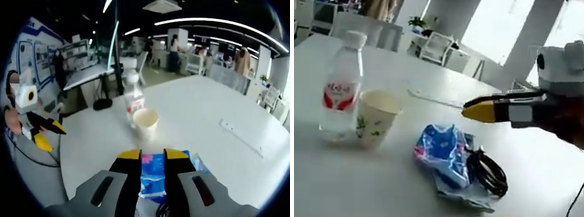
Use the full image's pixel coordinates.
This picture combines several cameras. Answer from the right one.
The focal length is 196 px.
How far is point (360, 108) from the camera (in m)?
0.29
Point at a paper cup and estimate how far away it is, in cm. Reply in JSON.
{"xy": [376, 116], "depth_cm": 28.3}
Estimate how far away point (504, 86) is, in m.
1.68
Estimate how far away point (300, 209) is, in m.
0.19
